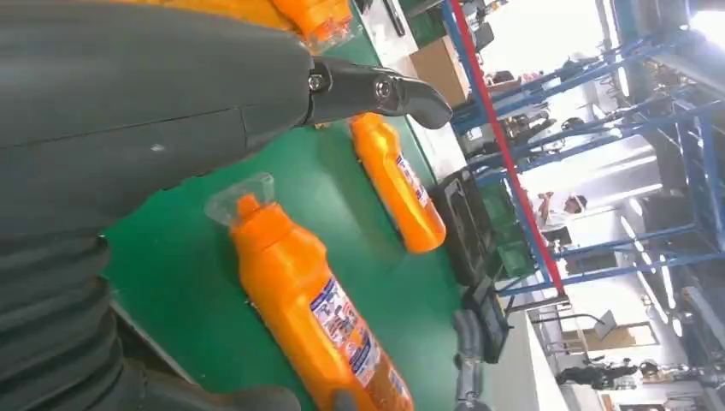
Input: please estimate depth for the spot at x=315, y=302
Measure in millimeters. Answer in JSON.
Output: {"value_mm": 315}
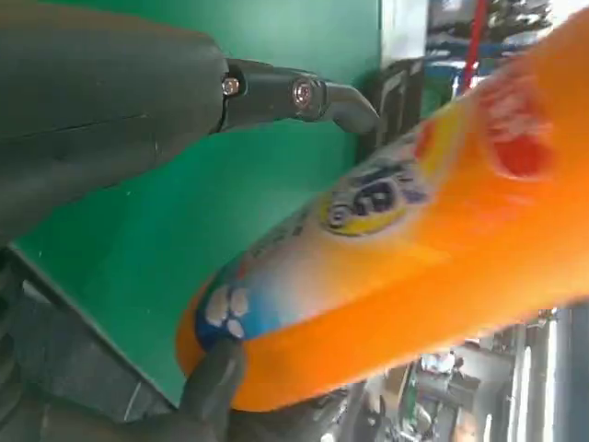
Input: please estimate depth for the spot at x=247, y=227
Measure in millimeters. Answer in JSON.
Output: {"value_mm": 509}
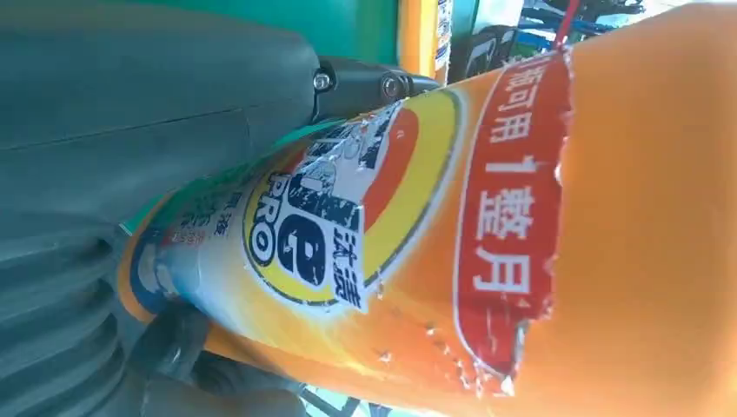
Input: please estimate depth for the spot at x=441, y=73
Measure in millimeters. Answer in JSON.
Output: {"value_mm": 533}
